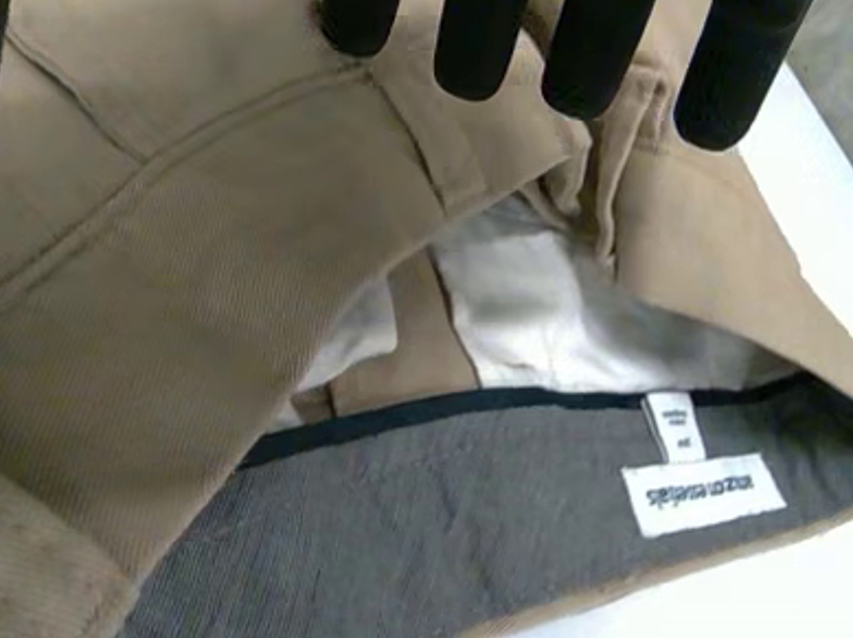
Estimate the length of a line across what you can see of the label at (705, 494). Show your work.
True size ≈ 1.5 cm
Opposite edges: (699, 464), (711, 524)
Size in the image = sqrt((711 - 699)^2 + (524 - 464)^2) = 61 px
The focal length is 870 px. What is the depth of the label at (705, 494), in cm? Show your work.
Depth = focal length * true size / size in the image = 870 * 1.5 / 61 = 21.4 cm
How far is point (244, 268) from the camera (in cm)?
15.2
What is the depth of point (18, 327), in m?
0.130
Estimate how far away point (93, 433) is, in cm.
12.8
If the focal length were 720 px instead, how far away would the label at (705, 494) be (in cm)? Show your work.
Depth = focal length * true size / size in the image = 720 * 1.5 / 61 = 17.7 cm
